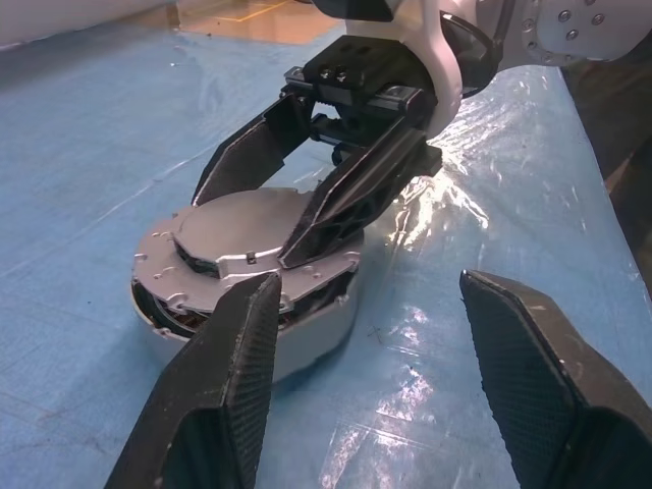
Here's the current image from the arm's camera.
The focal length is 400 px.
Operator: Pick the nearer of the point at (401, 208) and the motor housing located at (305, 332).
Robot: Closer: the motor housing located at (305, 332)
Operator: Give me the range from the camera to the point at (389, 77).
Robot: Maybe 16.0 cm.
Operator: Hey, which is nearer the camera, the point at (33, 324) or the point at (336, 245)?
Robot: The point at (336, 245) is the nearer one.
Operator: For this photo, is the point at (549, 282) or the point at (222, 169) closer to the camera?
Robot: the point at (222, 169)
